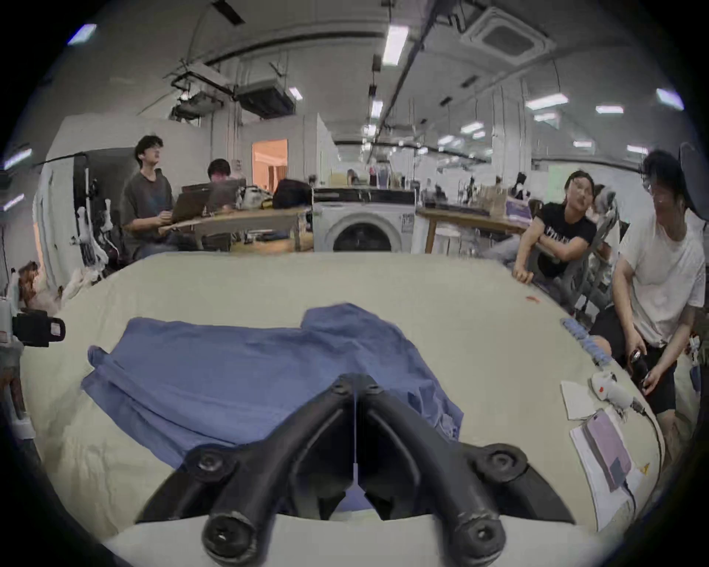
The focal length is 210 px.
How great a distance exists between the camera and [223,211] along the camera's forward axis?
1.103 m

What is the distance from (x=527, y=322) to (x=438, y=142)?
29.070ft

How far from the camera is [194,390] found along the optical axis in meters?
0.228

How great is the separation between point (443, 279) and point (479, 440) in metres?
0.533

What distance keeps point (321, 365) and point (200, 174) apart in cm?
636.4

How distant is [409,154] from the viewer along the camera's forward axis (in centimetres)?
687.3

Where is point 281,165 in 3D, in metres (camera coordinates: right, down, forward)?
(-2.154, -3.507, 5.349)

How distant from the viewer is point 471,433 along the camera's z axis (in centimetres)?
19.7

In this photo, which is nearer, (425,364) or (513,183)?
(425,364)

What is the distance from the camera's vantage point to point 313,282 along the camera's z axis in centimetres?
61.7

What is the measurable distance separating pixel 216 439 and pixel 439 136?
369.59 inches

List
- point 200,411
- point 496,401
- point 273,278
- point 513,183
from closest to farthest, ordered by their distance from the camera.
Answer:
point 200,411 < point 496,401 < point 273,278 < point 513,183

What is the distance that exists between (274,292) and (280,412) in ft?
1.216

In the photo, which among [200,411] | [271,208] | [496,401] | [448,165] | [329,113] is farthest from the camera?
[448,165]

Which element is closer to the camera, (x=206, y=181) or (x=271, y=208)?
(x=271, y=208)

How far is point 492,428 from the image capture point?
0.198 m

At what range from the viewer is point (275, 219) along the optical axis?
108.2 centimetres

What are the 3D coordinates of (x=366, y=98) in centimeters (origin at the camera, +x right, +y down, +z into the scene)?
(42.3, -665.7, 562.9)

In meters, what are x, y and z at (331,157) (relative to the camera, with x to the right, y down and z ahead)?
(-0.825, -4.548, 6.648)

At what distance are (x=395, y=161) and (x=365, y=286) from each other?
26.257 feet

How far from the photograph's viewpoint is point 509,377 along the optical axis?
27.5cm

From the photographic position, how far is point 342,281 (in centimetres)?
62.8

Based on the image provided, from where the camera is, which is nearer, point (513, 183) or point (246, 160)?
point (513, 183)
